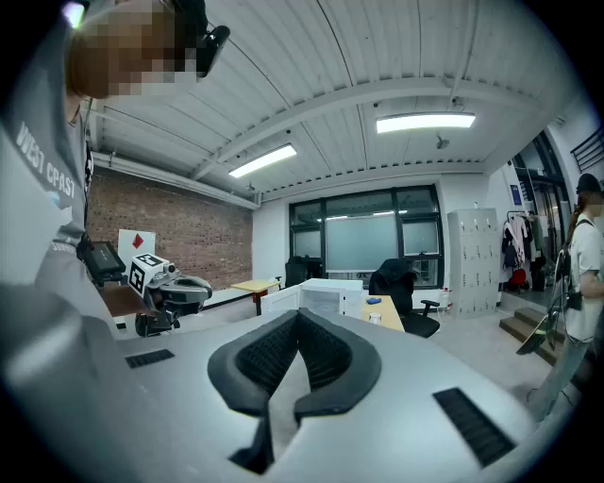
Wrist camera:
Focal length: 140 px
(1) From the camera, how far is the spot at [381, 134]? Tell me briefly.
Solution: 1.61 meters from the camera.
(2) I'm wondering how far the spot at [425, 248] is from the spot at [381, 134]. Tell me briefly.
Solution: Around 2.29 meters, point to point.
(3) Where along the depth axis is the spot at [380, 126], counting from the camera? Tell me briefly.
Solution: Maybe 1.12 meters.
